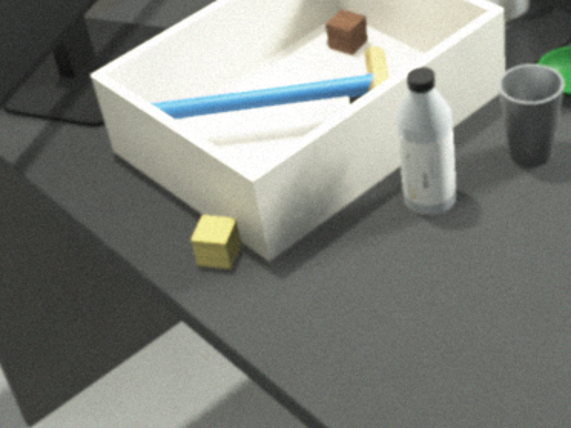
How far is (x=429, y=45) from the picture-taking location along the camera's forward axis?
61.71 inches

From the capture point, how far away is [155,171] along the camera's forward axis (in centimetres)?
145.5

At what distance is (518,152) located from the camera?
139.0 cm

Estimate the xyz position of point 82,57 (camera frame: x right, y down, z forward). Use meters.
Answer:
(-0.277, -0.213, 1.649)

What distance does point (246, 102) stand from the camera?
146.7cm

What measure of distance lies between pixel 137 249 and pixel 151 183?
0.374ft

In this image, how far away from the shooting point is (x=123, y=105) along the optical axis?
1420 mm

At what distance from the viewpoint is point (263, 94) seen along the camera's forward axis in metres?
1.47

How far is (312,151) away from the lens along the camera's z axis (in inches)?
51.53

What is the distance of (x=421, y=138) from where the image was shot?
1.29m

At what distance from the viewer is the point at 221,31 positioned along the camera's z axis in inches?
60.81

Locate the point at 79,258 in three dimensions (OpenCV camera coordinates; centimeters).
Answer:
(-38.6, 8.3, 227.4)

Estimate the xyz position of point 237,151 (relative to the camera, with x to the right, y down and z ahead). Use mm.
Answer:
(-60, -78, 1490)
